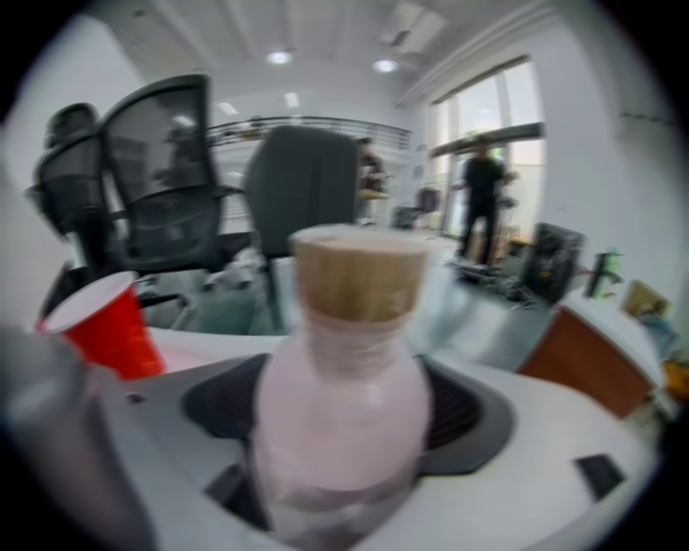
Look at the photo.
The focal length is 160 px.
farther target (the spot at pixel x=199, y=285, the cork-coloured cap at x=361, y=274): spot at pixel x=199, y=285
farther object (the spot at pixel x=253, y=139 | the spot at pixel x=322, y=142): spot at pixel x=253, y=139
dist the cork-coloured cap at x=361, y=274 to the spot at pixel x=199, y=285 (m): 1.54
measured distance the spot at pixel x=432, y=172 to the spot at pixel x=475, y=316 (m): 4.49
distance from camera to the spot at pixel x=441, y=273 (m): 1.56
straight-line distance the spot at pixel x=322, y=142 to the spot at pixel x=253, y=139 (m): 5.08
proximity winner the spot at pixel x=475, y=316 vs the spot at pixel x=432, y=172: spot at pixel x=475, y=316
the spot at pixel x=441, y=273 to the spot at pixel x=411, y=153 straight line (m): 4.47
